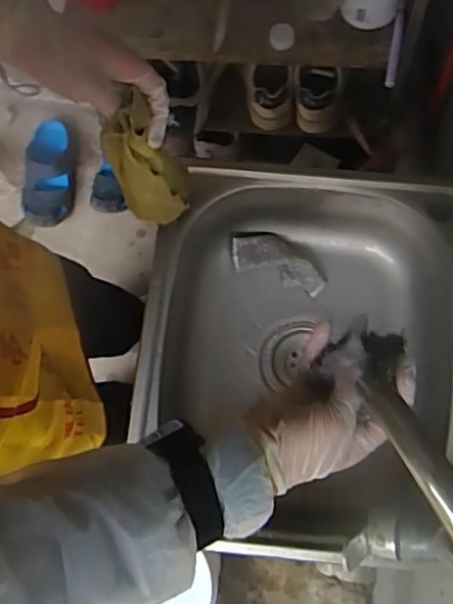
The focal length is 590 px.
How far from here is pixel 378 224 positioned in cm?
75.7

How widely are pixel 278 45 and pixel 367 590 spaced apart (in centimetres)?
73.4

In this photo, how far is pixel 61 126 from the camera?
144.3 cm

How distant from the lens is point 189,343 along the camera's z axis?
80.9 cm

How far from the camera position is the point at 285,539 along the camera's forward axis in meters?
0.614

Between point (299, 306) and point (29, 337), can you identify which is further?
point (299, 306)

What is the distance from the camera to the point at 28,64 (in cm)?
39.6

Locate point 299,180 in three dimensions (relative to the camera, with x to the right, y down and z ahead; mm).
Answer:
(87, -146, 690)

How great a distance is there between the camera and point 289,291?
813mm

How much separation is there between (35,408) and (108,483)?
25.7 cm

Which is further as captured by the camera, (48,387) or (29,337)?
(48,387)

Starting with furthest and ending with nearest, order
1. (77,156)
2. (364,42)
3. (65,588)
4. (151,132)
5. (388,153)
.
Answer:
(77,156) → (388,153) → (364,42) → (151,132) → (65,588)

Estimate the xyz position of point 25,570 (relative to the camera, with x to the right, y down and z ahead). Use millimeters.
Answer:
(-106, 142, 331)

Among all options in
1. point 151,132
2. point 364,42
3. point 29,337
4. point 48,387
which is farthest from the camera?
point 364,42

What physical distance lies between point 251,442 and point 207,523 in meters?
0.063

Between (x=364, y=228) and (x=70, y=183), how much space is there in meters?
0.872

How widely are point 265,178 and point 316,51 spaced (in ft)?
0.744

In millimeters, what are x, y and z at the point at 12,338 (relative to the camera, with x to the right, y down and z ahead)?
(-190, 32, 547)

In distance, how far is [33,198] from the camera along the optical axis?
55.70 inches

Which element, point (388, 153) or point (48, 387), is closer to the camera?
point (48, 387)

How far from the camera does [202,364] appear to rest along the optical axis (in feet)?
2.624

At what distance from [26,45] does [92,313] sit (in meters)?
0.941

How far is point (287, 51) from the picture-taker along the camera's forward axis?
2.588 ft
